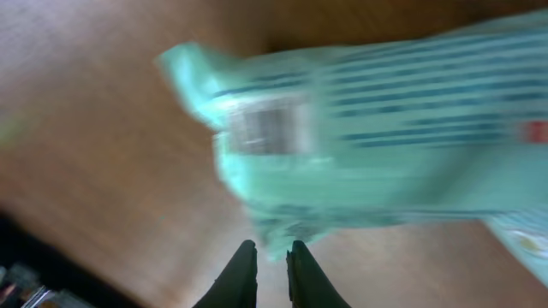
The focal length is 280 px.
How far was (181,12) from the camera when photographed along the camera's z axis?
9.1 cm

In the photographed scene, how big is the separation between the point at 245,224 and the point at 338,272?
0.056m

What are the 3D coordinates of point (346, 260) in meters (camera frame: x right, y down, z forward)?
(0.038, 0.054, 0.140)

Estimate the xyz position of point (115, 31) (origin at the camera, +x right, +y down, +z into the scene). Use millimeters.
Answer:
(-58, -45, 102)

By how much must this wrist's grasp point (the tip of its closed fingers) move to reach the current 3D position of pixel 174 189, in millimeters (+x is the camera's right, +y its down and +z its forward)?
(-51, -16, 50)

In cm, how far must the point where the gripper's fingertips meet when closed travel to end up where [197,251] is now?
9.6

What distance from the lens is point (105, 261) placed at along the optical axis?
0.224 metres

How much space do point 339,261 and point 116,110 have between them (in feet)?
0.426

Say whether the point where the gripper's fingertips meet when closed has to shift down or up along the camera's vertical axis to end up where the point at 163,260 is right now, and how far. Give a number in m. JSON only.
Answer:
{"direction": "down", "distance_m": 0.040}

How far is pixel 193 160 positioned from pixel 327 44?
7.8 centimetres

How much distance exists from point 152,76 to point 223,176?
0.171ft

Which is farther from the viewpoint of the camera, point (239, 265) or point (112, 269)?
point (112, 269)

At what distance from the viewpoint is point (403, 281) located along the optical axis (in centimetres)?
13.7

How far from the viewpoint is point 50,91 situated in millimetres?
129

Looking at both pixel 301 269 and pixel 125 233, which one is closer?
pixel 301 269

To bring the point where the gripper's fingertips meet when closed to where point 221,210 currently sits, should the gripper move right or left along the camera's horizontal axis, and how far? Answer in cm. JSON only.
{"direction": "left", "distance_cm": 2.6}

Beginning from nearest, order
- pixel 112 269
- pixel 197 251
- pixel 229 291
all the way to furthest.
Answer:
1. pixel 229 291
2. pixel 197 251
3. pixel 112 269

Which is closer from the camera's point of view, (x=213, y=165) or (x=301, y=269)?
(x=301, y=269)

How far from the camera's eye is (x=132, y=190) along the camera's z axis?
6.14 inches

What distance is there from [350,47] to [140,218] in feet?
0.509

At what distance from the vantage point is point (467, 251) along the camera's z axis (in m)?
0.116

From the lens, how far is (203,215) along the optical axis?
15.1cm

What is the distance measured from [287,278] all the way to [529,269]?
11.0cm

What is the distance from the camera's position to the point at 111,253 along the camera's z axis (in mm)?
212

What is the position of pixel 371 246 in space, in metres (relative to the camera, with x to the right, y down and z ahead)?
(0.047, 0.044, 0.130)

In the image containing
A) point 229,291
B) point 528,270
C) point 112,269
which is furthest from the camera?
point 112,269

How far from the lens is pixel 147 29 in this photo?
9.8 cm
